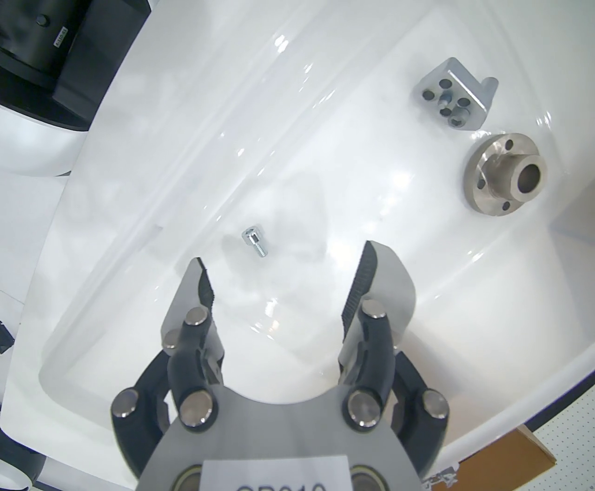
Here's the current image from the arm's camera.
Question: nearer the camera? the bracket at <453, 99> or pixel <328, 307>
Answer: The bracket at <453, 99>, by the look of it.

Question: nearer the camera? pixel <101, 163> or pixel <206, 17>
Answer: Pixel <206, 17>, by the look of it.

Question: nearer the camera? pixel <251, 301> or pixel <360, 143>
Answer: Pixel <360, 143>, by the look of it.

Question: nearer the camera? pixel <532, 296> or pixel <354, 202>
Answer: Pixel <354, 202>, by the look of it.

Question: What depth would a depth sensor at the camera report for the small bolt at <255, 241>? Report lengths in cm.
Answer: About 16.0 centimetres from the camera.

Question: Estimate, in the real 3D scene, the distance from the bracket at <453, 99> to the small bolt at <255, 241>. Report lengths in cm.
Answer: Estimated: 14.8 centimetres.

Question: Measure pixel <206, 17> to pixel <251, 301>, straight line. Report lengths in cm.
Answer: My estimate is 18.6 centimetres.

